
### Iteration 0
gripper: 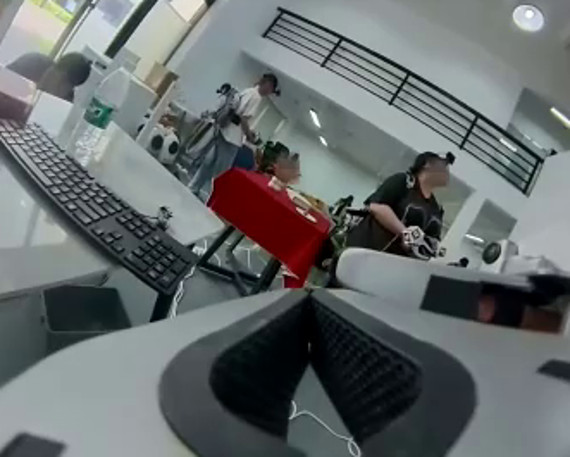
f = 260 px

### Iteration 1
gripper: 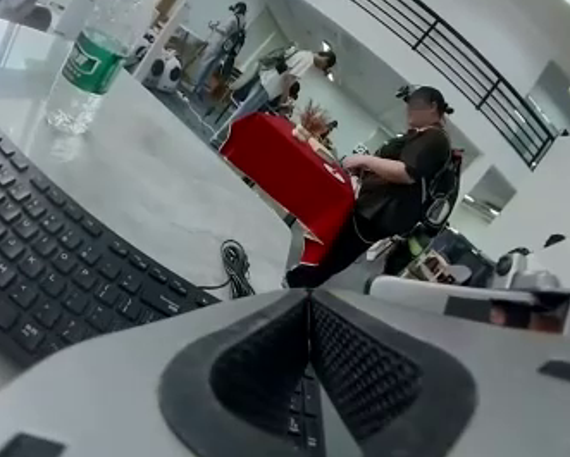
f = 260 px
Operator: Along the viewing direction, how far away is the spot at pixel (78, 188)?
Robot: The camera is 0.23 m from the spot at pixel (78, 188).
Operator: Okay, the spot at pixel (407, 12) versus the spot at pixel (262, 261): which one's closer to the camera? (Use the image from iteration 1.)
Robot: Closer: the spot at pixel (262, 261)
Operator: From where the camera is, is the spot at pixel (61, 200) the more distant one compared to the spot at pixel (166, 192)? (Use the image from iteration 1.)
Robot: Nope
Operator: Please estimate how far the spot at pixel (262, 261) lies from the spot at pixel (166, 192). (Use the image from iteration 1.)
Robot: Best guess: 0.16 m.
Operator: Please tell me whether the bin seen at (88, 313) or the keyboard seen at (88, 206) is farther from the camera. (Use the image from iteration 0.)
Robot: The farther one is the bin.
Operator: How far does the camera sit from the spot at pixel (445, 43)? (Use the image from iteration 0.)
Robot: Maybe 3.26 m.
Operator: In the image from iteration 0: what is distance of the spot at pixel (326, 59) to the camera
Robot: It's about 3.80 m away.
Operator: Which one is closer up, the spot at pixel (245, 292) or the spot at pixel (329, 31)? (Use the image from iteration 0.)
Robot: It's the spot at pixel (245, 292).
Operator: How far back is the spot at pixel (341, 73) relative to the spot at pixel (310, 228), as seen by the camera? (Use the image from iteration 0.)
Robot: Just about 2.35 m.
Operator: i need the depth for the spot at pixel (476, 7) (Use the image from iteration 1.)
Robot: 2.45 m.
